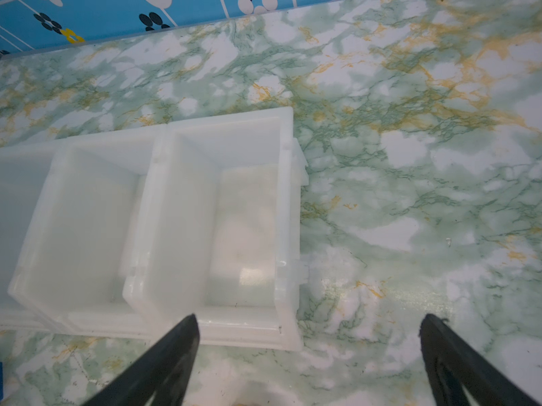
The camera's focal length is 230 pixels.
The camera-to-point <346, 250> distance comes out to 0.214 m.
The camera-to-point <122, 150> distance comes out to 0.262 m.
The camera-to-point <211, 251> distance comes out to 0.262 m.
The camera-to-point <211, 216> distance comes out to 0.266 m.
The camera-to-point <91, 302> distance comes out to 0.275 m.
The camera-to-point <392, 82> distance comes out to 0.241 m.
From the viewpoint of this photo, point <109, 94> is 0.408 m away.
